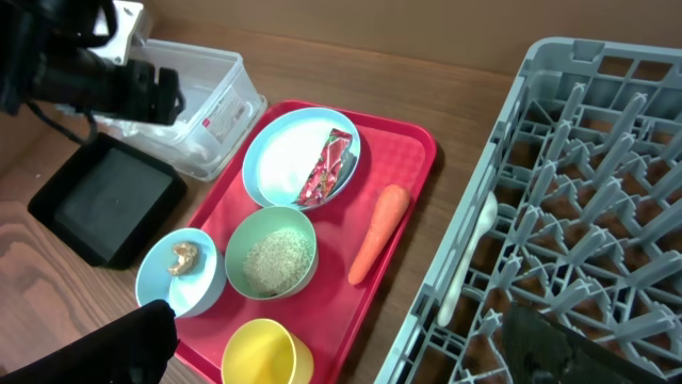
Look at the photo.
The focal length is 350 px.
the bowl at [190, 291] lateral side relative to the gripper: Left.
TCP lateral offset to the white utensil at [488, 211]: Right: 6.4 inches.
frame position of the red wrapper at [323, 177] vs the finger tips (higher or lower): Higher.
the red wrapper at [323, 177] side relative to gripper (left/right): Left.
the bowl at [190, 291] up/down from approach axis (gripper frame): Down: 9.6 inches.
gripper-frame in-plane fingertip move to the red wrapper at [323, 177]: Left: 0.9 inches and down: 4.4 inches.
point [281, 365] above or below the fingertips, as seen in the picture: Below.
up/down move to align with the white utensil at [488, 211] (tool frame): Down: 4.1 inches.
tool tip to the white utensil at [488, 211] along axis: 10.2 inches.
